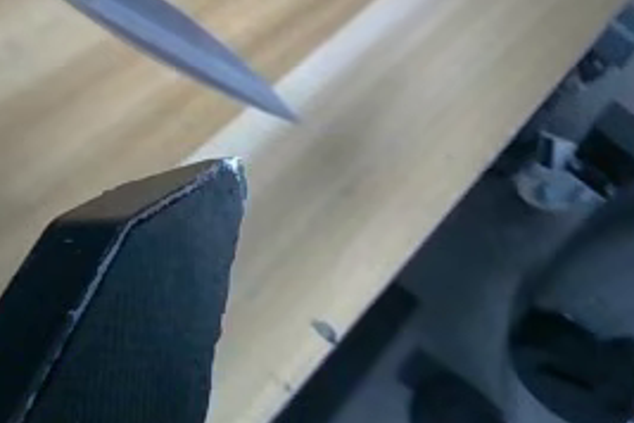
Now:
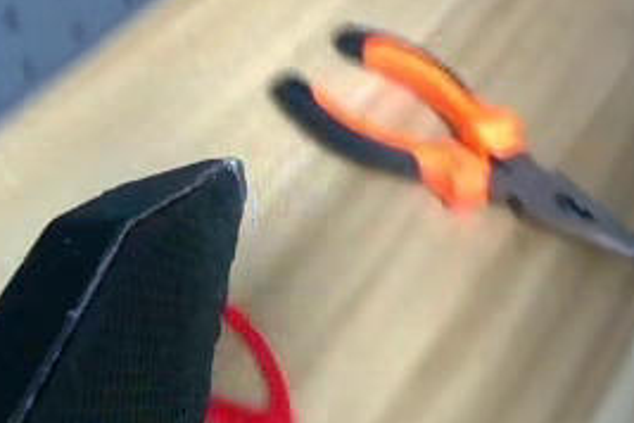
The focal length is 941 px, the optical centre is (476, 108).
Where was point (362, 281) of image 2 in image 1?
out of view
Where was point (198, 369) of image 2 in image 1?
on the gripper
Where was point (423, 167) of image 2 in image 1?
out of view
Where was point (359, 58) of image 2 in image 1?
out of view
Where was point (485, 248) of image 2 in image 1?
out of view
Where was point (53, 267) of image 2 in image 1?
on the gripper
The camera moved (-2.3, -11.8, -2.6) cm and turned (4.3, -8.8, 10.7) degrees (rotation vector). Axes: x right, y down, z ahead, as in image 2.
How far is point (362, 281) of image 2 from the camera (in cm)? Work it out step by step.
In image 1: out of view, so can't triangulate
Depth ≈ 32.3 cm
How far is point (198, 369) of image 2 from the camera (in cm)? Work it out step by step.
In image 1: it moves with the camera, so can't triangulate
Depth ≈ 9.0 cm
